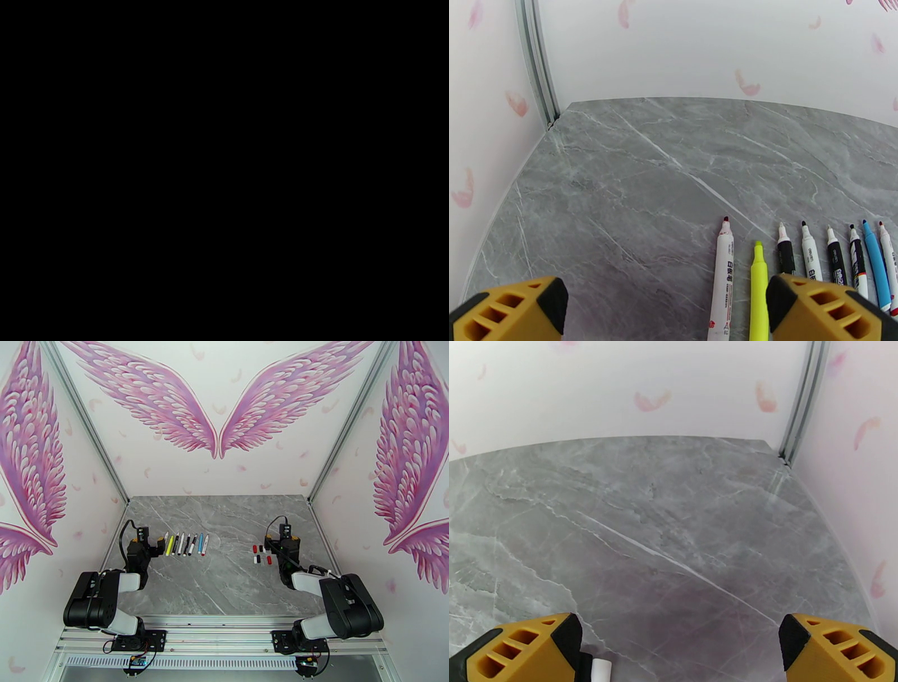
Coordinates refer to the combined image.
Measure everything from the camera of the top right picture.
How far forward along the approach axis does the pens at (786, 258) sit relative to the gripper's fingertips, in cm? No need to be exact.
Along where the gripper points, the separation between its tips and the pens at (786, 258) is 7 cm.
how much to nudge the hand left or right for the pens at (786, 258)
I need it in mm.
The sideways correction needed to align the end effector with the pens at (786, 258) is 104 mm to the right.
